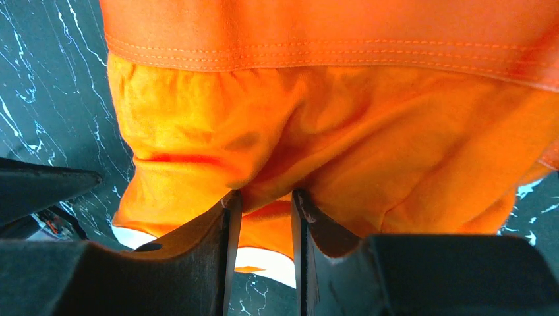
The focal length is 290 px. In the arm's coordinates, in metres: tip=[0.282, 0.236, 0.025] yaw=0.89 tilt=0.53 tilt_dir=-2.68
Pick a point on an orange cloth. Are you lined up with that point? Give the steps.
Orange cloth: pixel (412, 145)
Going straight down, the gripper lands at: (264, 194)
Offset right in the picture ≈ 0.060 m
Offset up in the picture ≈ 0.048 m
Picture right, in the arm's axes = (cos(yaw), sin(yaw)) = (cos(0.89), sin(0.89)) = (0.629, 0.777)
Picture up, in the arm's axes = (-sin(yaw), cos(yaw)) = (-0.777, 0.629)
Move = offset right · picture right + offset up · picture up = 0.060 · (0.629, 0.777) + 0.048 · (-0.777, 0.629) = (0.000, 0.077) m
New position = tip + move = (0.282, 0.236) + (0.000, 0.077) = (0.282, 0.313) m
Distance to move = √(0.000² + 0.077²) = 0.077 m
Lined up (within 0.02 m)? 0.077 ≥ 0.02, so no
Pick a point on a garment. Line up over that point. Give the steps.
Garment: pixel (393, 114)
Going straight down, the gripper lands at: (264, 194)
Offset right in the picture ≈ 0.051 m
Offset up in the picture ≈ 0.058 m
Picture right, in the arm's axes = (cos(yaw), sin(yaw)) = (cos(0.89), sin(0.89)) = (0.629, 0.777)
Picture up, in the arm's axes = (-sin(yaw), cos(yaw)) = (-0.777, 0.629)
Move = offset right · picture right + offset up · picture up = 0.051 · (0.629, 0.777) + 0.058 · (-0.777, 0.629) = (-0.013, 0.076) m
New position = tip + move = (0.282, 0.236) + (-0.013, 0.076) = (0.269, 0.312) m
Distance to move = √((-0.013)² + 0.076²) = 0.077 m
Lined up to begin with (within 0.02 m)? 0.077 ≥ 0.02, so no
